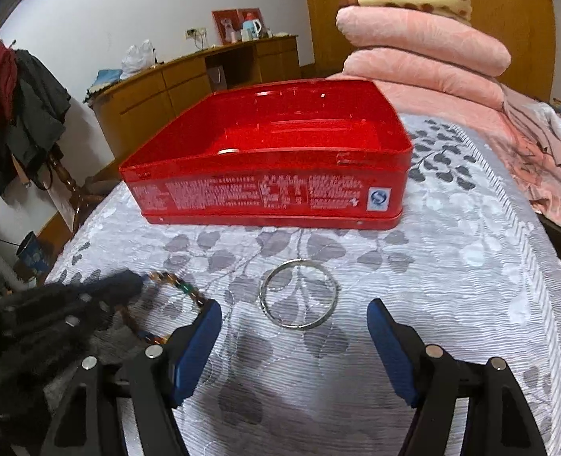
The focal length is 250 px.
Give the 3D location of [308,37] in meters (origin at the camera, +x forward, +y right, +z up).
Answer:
(2.979, 0.376, 3.009)

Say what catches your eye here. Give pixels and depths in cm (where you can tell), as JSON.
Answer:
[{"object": "wooden sideboard", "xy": [199, 81], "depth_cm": 150.1}, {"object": "red tin", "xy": [262, 196], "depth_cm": 17.7}, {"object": "silver bangle", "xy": [300, 326]}]

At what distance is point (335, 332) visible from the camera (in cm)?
12.8

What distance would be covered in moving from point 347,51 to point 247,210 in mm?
3921

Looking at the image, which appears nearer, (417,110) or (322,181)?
(322,181)

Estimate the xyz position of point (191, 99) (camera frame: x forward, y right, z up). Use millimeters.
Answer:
(1520, -652, 936)

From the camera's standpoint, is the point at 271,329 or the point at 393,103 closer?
the point at 271,329

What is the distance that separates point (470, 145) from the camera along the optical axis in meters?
0.256

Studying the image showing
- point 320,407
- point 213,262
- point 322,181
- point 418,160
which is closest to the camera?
point 320,407

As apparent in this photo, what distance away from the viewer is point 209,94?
1622 millimetres

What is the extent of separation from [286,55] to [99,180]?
7.107ft

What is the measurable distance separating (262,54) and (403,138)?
235.3 cm

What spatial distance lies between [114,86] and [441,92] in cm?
163.1

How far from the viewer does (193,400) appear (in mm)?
108

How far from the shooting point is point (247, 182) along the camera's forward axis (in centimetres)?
17.0

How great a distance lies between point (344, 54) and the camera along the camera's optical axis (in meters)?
2.955

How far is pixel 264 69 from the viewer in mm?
1990

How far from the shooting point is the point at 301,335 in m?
0.130
